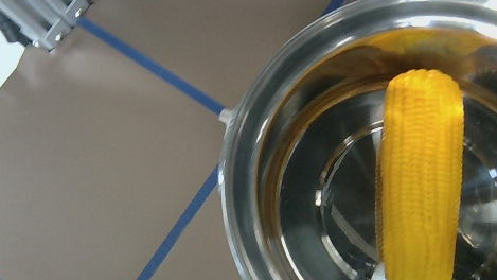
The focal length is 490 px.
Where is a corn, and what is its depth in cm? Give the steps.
Position in the image: (423, 136)
Edge pixels: (381, 208), (458, 211)
Apparent size = √((458 − 381)² + (211 − 208)²) = 77 px
True size ≈ 4.6 cm
Distance = focal length × true size ÷ apparent size = 490 × 4.6 ÷ 77 = 29.3 cm
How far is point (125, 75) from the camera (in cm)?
46.3
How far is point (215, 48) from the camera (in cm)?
45.4
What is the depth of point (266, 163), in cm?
32.0
